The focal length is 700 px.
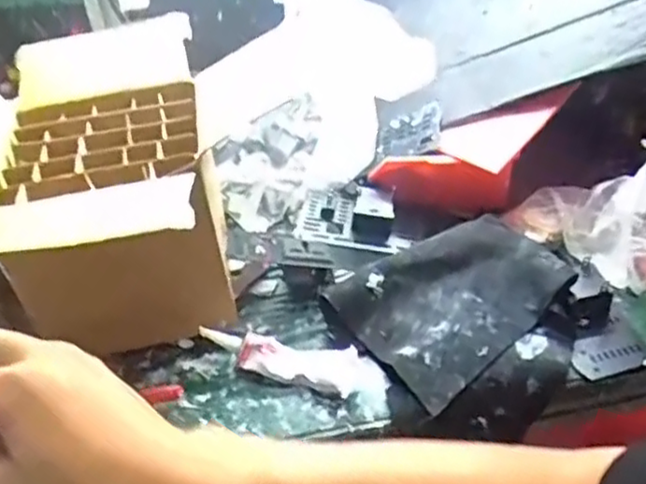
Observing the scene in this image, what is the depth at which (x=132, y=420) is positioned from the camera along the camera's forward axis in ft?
1.107

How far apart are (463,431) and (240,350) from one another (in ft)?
0.556

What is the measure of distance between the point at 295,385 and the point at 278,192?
0.718 ft

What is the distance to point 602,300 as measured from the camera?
0.517 m

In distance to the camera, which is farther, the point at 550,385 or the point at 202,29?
the point at 202,29

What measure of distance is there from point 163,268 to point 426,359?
0.641 ft

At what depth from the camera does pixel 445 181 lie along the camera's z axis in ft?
2.062

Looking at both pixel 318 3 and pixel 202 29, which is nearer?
pixel 318 3

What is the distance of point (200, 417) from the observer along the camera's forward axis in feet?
1.622

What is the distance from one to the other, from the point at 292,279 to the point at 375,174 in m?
0.140

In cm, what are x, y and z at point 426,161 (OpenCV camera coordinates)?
(9.1, -7.1, 61.2)

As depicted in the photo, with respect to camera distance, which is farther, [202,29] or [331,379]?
[202,29]

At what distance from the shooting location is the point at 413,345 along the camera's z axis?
0.515 metres

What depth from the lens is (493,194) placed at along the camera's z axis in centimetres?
65.0

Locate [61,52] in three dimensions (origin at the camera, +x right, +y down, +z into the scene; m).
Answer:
(-0.225, -0.163, 0.606)

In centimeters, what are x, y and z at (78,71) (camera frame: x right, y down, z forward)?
(-21.2, -14.8, 61.2)

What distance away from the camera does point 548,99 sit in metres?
0.564

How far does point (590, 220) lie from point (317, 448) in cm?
33.6

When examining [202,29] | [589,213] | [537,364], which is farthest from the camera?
[202,29]

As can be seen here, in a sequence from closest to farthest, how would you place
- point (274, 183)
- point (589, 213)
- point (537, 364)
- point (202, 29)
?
1. point (537, 364)
2. point (589, 213)
3. point (274, 183)
4. point (202, 29)

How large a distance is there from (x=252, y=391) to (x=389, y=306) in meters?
0.125

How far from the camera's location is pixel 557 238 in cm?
61.0

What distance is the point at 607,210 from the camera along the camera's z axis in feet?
1.833
